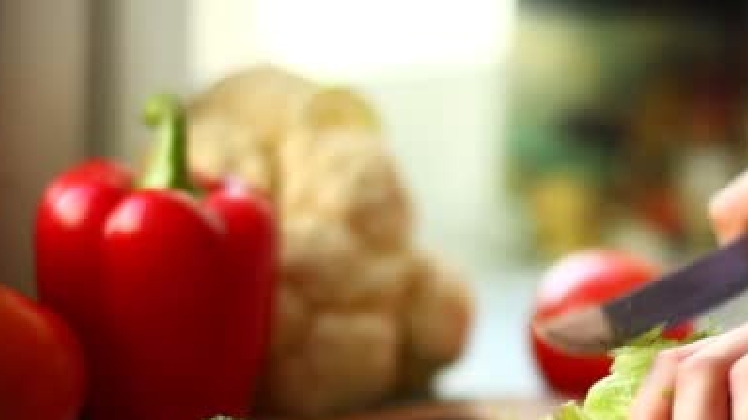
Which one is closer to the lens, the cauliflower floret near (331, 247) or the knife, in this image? The knife.
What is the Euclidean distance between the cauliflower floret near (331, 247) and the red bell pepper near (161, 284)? About 4.5 inches.
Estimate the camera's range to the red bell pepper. About 35.6 inches.
